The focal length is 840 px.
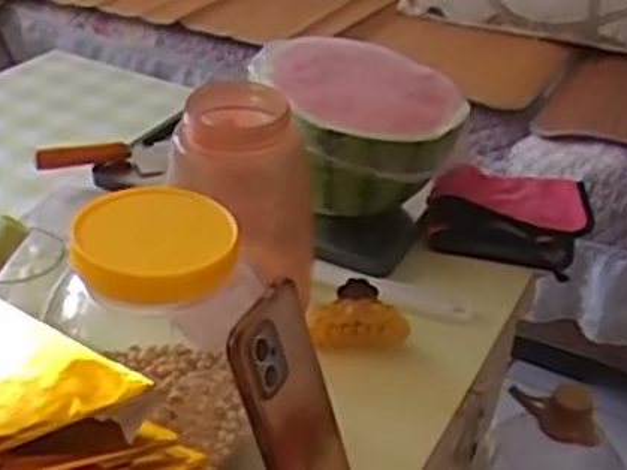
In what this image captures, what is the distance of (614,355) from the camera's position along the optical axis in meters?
1.335

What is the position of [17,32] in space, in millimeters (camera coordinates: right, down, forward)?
(-563, -385, 1609)

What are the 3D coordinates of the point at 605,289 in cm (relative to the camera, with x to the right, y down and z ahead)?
(41.8, 7.8, 120.6)

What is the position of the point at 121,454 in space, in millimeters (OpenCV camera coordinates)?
(-100, 115, 444)

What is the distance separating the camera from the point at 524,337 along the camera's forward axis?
138.0cm

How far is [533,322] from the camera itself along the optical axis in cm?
132.0

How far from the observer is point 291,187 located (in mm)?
665

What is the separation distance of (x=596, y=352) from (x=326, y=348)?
773mm

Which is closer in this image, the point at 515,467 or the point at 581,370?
the point at 515,467

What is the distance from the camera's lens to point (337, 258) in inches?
31.52

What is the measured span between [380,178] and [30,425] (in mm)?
403

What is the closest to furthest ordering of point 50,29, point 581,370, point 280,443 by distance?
point 280,443
point 581,370
point 50,29

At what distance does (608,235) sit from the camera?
1212 millimetres

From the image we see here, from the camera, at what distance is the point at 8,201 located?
873 millimetres

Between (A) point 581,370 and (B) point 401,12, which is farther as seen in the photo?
(B) point 401,12

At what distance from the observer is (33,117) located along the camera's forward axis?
1.044 meters

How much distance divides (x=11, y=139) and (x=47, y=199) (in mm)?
142

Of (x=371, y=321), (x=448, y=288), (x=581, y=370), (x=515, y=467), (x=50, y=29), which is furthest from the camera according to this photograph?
(x=50, y=29)

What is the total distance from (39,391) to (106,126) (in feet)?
1.948

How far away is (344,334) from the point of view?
0.694 m

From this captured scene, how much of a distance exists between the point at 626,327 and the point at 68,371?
0.979m

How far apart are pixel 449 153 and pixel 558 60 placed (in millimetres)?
966

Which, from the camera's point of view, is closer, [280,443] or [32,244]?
[280,443]
